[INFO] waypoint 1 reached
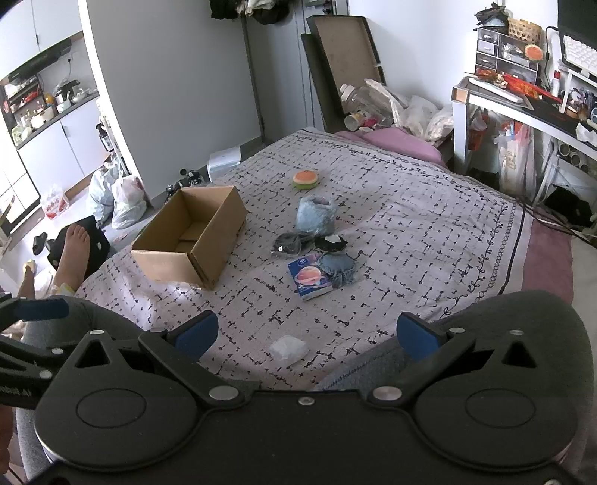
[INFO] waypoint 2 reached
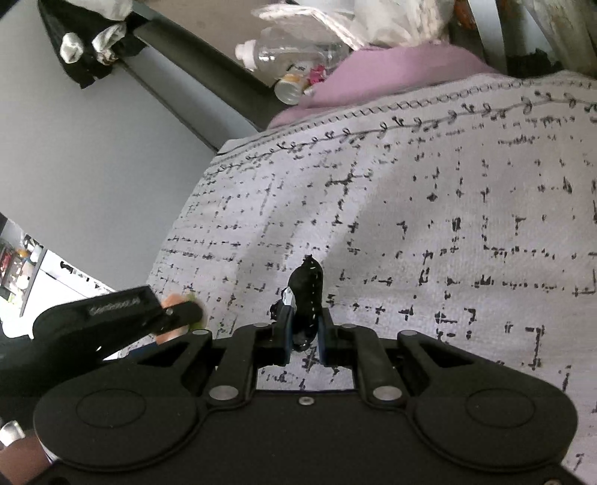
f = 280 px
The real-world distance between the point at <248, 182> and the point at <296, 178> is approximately 8.5 centimetres.
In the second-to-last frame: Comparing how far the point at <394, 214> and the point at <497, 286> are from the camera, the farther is the point at <394, 214>.
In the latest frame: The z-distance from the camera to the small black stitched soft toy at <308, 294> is 13.5 centimetres.
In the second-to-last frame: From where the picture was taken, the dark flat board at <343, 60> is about 89.9 centimetres away.
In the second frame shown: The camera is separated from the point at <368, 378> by 6.3 centimetres.
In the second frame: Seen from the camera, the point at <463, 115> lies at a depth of 19.0 centimetres.
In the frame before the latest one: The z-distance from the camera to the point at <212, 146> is 164.3 centimetres.
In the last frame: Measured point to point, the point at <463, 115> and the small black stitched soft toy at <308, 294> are 19.6 centimetres apart.
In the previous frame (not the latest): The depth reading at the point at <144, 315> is 44.8 centimetres.
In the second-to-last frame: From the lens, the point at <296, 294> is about 44.9 centimetres away.
